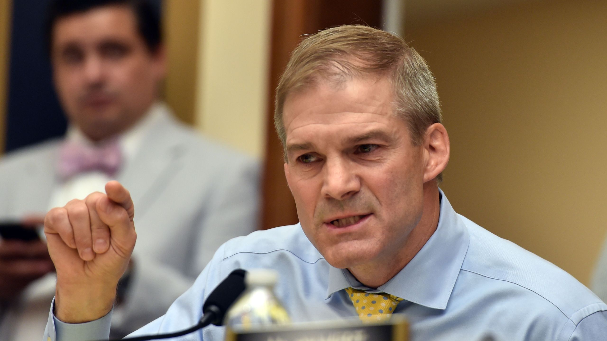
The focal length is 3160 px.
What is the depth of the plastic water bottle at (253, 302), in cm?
292.9
